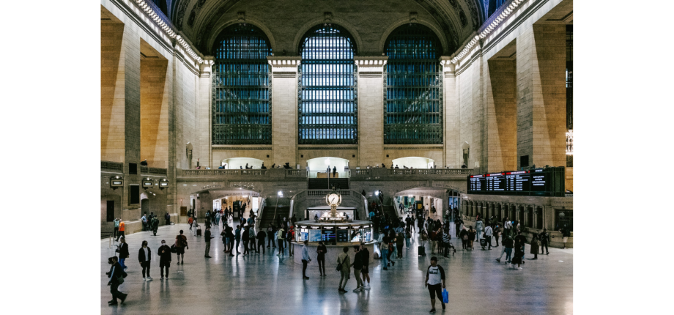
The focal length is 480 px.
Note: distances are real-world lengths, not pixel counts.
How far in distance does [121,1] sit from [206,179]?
13.5 m

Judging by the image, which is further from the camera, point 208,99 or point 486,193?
point 208,99

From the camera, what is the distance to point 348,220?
16422mm

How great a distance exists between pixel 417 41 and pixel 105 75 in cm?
2682

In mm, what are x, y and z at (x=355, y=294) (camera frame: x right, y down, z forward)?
(435, 3180, 11125)

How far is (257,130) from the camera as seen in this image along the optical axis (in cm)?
4269

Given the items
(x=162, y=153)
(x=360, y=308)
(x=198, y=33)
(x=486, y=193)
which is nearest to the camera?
(x=360, y=308)

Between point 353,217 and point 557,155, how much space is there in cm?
1173

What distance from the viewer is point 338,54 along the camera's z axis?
42906mm

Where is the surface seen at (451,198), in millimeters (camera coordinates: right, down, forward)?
(9242, 3278, 38531)

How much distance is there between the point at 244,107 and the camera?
141ft

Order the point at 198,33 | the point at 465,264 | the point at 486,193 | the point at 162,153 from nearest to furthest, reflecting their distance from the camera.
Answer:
the point at 465,264
the point at 486,193
the point at 162,153
the point at 198,33

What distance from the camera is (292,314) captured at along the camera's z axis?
30.7 ft

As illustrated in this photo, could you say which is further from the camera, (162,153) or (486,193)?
(162,153)

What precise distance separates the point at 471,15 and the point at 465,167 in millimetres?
11318

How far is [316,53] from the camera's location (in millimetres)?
42781

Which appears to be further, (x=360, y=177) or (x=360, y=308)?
(x=360, y=177)

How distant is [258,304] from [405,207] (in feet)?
139

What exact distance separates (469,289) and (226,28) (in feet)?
119

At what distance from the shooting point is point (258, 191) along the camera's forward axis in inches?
1323

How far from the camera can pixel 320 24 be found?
4219cm

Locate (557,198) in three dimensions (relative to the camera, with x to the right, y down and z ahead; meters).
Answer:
(9.45, 1.77, 20.45)

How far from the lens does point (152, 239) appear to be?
902 inches
